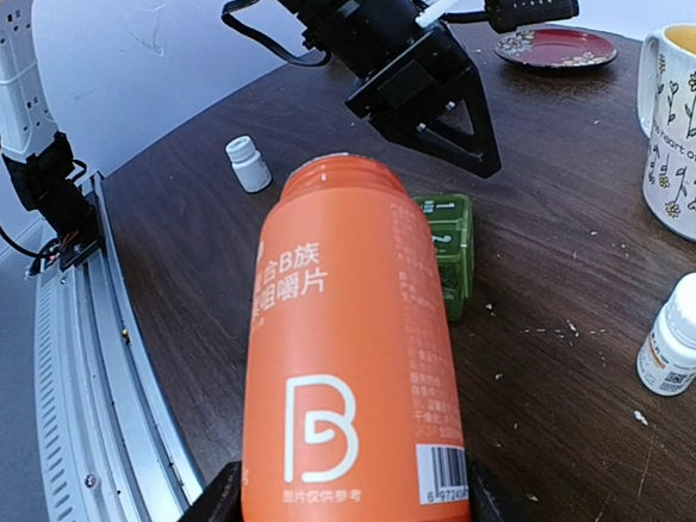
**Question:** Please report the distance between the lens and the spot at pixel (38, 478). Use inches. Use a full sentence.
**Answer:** The spot at pixel (38, 478) is at a depth of 8.3 in.

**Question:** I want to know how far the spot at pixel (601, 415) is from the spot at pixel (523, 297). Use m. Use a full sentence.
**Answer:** Going straight from the spot at pixel (601, 415) to the spot at pixel (523, 297) covers 0.081 m.

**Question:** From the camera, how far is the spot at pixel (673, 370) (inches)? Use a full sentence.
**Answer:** The camera is separated from the spot at pixel (673, 370) by 5.2 in.

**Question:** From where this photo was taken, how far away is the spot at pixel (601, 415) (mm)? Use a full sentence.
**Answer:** The distance from the camera to the spot at pixel (601, 415) is 155 mm.

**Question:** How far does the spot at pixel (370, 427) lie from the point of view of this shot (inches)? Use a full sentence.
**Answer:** The spot at pixel (370, 427) has a depth from the camera of 2.7 in.

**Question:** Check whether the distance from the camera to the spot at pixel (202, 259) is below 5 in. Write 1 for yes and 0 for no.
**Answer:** 0

